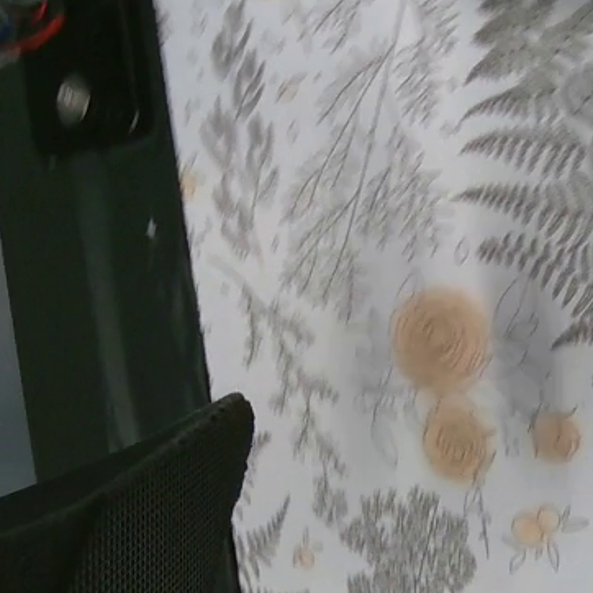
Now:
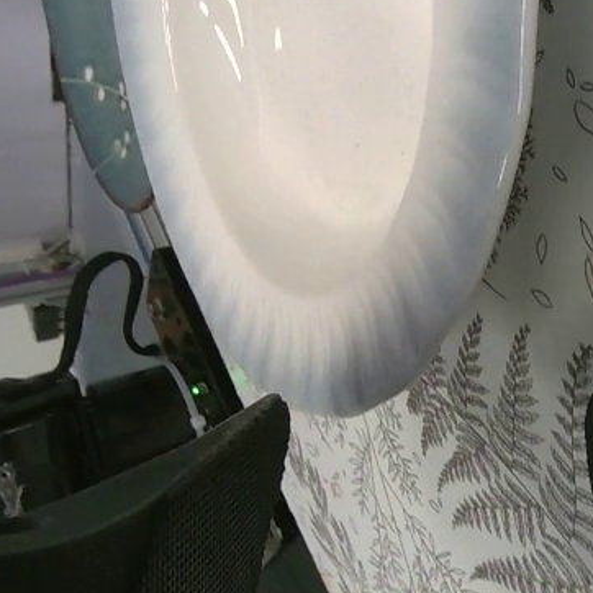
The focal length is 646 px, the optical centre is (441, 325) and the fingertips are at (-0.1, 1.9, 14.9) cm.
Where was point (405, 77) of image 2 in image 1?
out of view
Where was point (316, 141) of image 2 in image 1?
out of view
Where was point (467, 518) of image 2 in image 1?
[486, 147]
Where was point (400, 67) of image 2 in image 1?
out of view
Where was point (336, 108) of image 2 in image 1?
out of view
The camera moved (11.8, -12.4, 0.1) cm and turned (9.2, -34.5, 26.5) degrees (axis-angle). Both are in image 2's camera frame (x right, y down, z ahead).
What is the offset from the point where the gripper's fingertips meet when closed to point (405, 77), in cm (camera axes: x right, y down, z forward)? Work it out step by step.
Match in image 1: out of view, so can't triangulate
Depth by eye ≈ 16.6 cm
Right of the camera = (x − centre x) × depth / focal length = (405 − 441) × 16.6 / 646 = -0.9 cm
Down from the camera = (y − centre y) × depth / focal length = (77 − 325) × 16.6 / 646 = -6.4 cm
Offset = (right, down, depth) − fingertips = (-0.9, -6.4, 16.6) − (-0.1, 1.9, 14.9) = (-0.8, -8.3, 1.7) cm
Between the fingers? no
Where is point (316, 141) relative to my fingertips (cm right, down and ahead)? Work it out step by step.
Match in image 1: out of view, so can't triangulate
Depth by eye ≈ 20.5 cm
Right of the camera = (x − centre x) × depth / focal length = (316 − 441) × 20.5 / 646 = -4.0 cm
Down from the camera = (y − centre y) × depth / focal length = (141 − 325) × 20.5 / 646 = -5.8 cm
Offset = (right, down, depth) − fingertips = (-4.0, -5.8, 20.5) − (-0.1, 1.9, 14.9) = (-3.9, -7.7, 5.6) cm
Between the fingers? no
